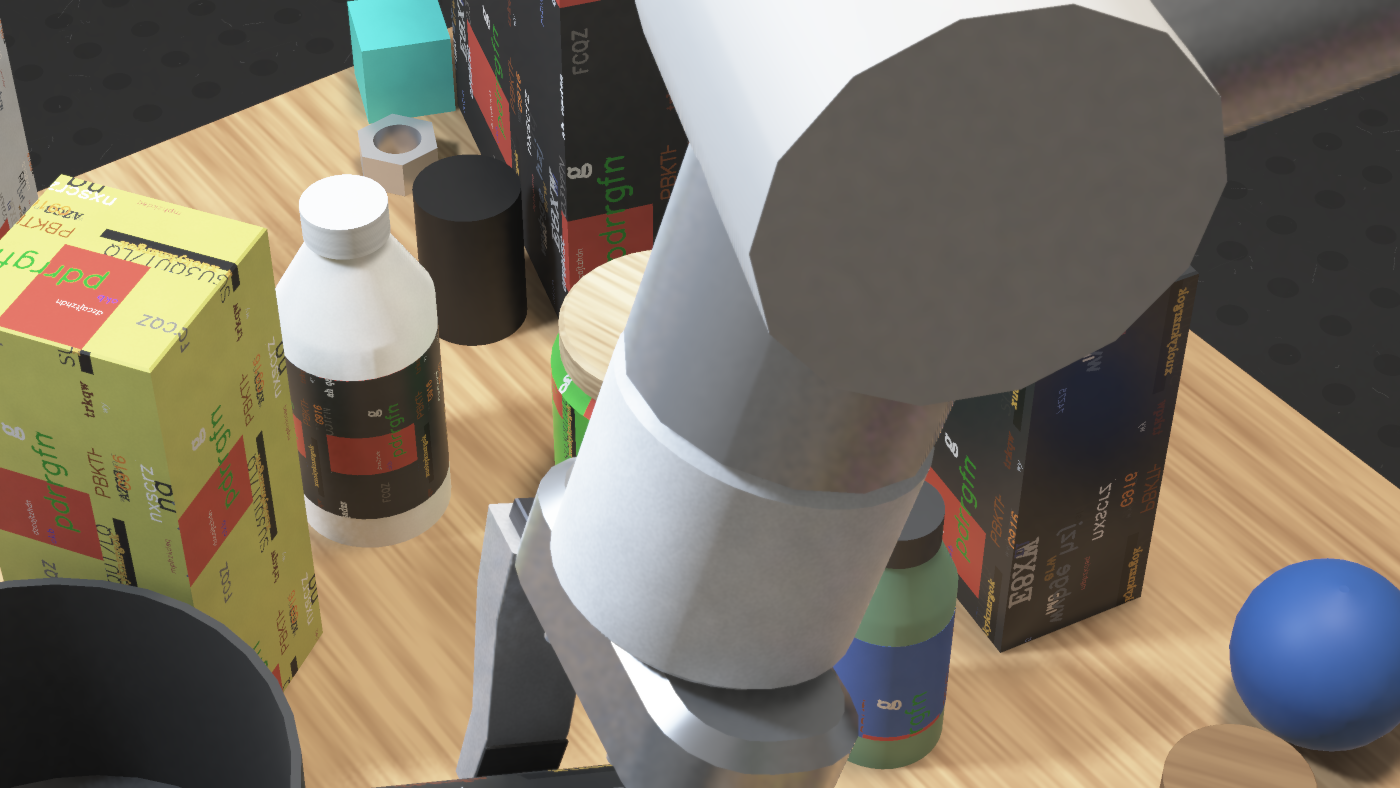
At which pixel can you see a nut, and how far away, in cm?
(397, 151), 112.0 cm

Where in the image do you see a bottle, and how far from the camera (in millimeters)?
(363, 371), 891 millimeters

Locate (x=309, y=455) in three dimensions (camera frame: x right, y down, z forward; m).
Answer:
(-0.140, 0.022, 0.927)

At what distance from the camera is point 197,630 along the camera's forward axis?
800 mm

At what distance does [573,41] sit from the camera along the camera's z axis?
3.056ft

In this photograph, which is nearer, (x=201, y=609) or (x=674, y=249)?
(x=674, y=249)

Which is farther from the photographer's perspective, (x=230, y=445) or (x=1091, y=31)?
(x=230, y=445)

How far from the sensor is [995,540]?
0.89m

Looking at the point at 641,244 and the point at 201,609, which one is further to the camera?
the point at 641,244

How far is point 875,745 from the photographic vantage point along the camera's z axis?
0.87m

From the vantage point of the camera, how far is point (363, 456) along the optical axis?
3.011 feet

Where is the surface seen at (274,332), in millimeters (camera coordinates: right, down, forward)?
(-134, -19, 816)

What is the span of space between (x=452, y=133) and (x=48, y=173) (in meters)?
1.15

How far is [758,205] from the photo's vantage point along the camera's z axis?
0.39 metres

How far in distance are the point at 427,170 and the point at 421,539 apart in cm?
15.3

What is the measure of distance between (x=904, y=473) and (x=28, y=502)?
0.43m

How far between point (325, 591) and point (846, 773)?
203 mm

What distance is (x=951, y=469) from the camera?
90.2cm

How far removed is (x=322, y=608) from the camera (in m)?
0.93
